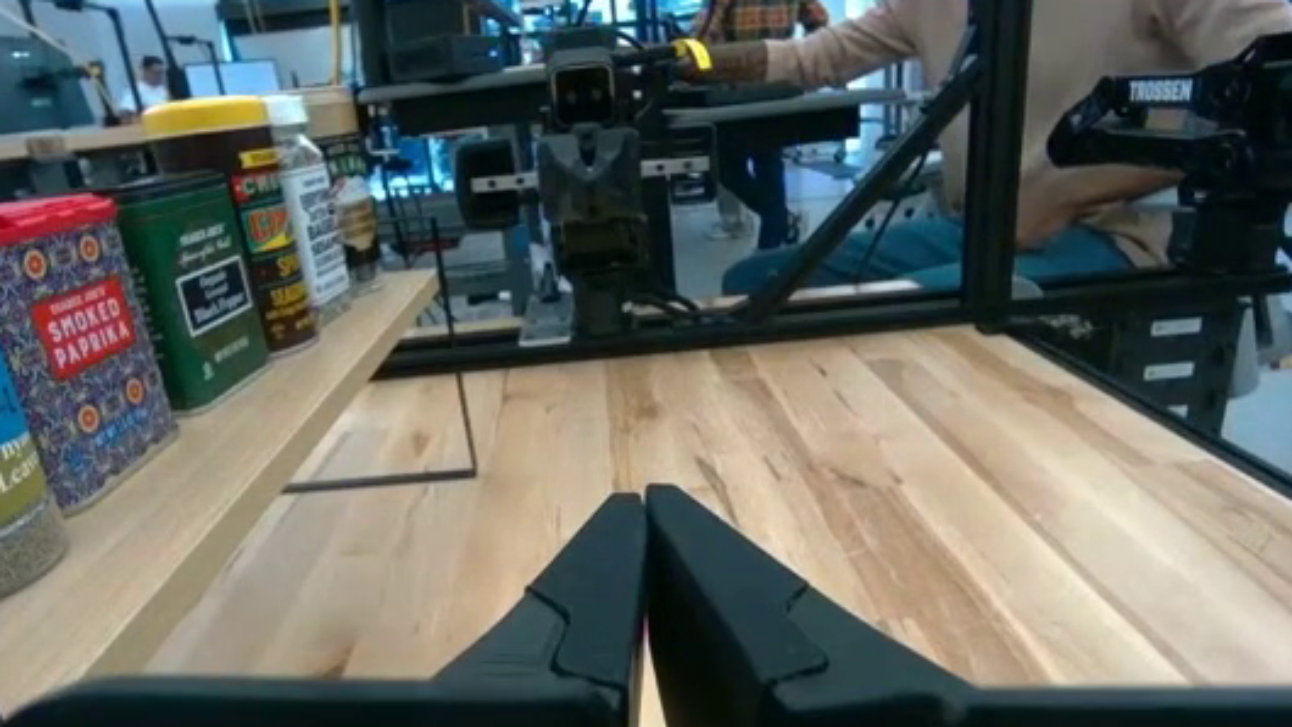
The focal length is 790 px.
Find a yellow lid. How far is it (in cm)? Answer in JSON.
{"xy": [208, 113], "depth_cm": 32.6}
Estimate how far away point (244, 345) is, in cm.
32.1
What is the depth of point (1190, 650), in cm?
31.3
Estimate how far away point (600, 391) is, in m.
0.641
